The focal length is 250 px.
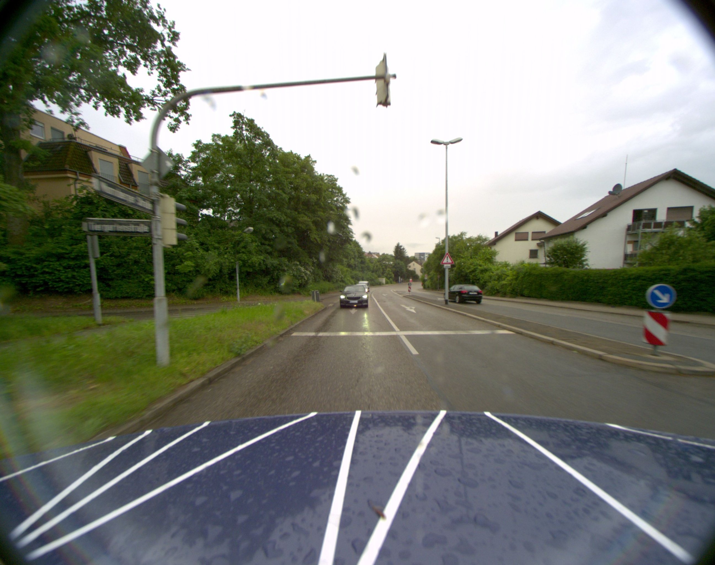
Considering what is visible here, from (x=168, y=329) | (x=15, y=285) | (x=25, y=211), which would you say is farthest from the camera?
(x=15, y=285)

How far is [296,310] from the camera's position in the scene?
11756 millimetres

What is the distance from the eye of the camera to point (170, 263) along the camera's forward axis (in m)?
16.5

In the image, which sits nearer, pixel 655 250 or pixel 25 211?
pixel 25 211

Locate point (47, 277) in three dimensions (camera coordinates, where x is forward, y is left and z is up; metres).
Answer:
(12.75, 15.81, 0.37)

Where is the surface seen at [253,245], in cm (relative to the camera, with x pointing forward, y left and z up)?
(2134, 900, 339)

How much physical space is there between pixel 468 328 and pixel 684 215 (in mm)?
32139

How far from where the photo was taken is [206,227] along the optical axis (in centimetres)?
2192

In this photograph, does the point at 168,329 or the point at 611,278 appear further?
the point at 611,278

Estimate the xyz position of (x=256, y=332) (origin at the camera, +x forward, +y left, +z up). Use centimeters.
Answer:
(693, 283, -129)

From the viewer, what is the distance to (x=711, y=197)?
76.5 feet

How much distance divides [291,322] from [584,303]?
1887 centimetres

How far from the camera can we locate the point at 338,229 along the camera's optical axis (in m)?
36.8

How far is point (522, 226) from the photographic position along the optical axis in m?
41.2

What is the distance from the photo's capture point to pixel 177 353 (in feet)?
15.6

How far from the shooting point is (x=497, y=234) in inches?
1863

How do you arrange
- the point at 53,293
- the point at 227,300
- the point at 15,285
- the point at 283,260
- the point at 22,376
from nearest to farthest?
the point at 22,376 → the point at 15,285 → the point at 53,293 → the point at 227,300 → the point at 283,260

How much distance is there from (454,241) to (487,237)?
6387 millimetres

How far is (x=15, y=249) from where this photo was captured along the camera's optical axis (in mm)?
12905

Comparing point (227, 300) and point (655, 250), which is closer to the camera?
point (655, 250)

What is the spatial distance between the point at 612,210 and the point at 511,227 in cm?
2612

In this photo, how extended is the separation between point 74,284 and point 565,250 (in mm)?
35373

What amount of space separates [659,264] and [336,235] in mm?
29124
